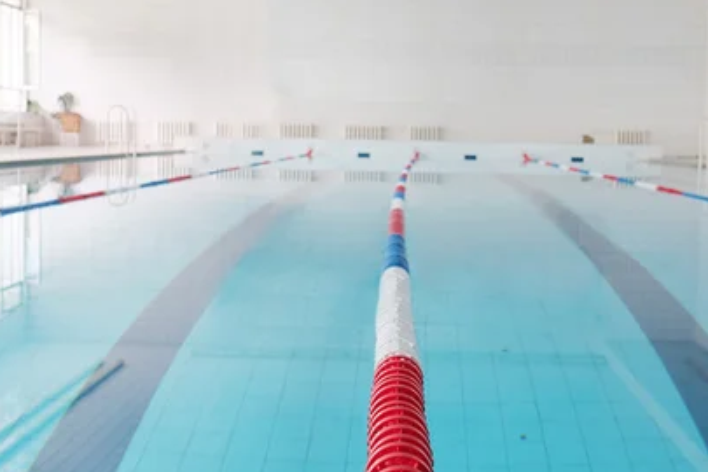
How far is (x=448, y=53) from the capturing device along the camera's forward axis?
44.1 ft

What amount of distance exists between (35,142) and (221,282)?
1156 centimetres

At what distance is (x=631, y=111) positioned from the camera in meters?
13.4

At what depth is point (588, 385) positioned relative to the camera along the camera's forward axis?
2024 mm

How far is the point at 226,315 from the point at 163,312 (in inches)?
9.1

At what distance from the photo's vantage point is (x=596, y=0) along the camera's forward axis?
13.2m

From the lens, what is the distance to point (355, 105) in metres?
13.7

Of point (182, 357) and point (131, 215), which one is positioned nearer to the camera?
point (182, 357)

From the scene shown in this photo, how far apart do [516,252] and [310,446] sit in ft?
8.03

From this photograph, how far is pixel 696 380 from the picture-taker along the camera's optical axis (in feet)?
6.76

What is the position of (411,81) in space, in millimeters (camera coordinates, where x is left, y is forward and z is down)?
(-1014, 13549, -2718)

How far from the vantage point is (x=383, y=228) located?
4691 millimetres

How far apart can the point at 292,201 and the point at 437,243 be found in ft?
7.19

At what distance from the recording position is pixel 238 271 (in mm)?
3479

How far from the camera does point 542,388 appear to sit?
201 centimetres

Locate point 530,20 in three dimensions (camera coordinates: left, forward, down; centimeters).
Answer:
(-309, 1334, -377)

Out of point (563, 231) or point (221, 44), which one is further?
point (221, 44)

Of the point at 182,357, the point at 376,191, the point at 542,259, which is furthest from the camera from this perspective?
the point at 376,191

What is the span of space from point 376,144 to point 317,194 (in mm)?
6368

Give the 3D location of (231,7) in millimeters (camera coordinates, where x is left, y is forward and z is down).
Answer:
(2132, 13575, -3984)

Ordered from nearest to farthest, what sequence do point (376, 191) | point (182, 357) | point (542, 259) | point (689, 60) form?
point (182, 357) → point (542, 259) → point (376, 191) → point (689, 60)

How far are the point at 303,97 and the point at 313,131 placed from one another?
0.64 metres

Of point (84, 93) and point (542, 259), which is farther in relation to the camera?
point (84, 93)
